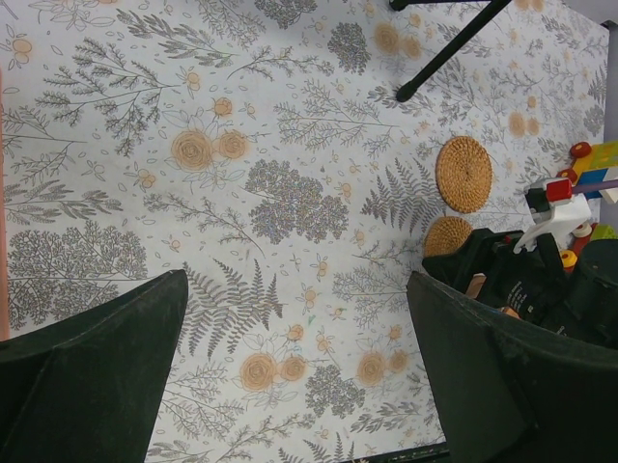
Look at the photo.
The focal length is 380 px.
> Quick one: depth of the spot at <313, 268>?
Roughly 428 mm
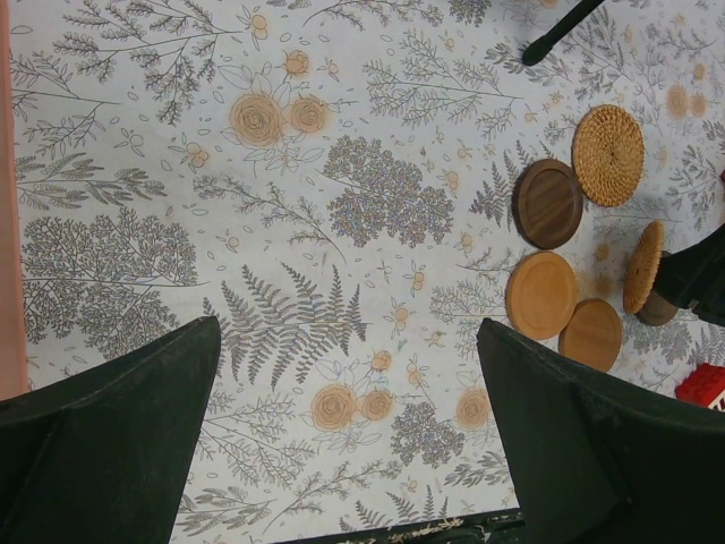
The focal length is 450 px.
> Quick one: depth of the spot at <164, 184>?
Roughly 311 mm
